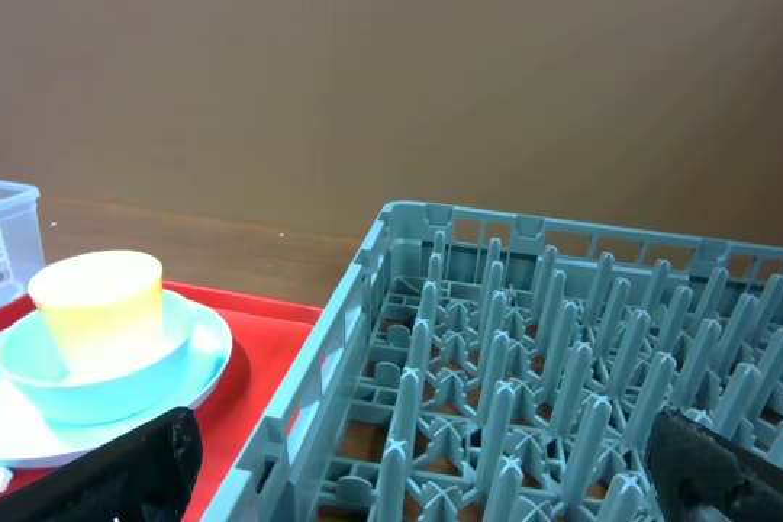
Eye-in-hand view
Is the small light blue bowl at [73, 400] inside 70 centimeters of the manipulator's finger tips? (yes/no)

yes

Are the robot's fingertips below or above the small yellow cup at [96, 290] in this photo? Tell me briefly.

In the photo, the robot's fingertips are below the small yellow cup at [96, 290].

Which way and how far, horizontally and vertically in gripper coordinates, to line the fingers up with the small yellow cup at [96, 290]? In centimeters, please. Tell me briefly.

Go 21.9 centimeters to the left and 7.6 centimeters down.

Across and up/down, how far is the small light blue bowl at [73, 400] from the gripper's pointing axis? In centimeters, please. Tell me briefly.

Shift 21.9 centimeters to the left and 12.8 centimeters down.

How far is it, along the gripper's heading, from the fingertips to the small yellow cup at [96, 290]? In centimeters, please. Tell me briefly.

19.9 centimeters.

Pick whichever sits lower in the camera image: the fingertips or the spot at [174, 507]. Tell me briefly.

The spot at [174, 507] is lower in the camera image.

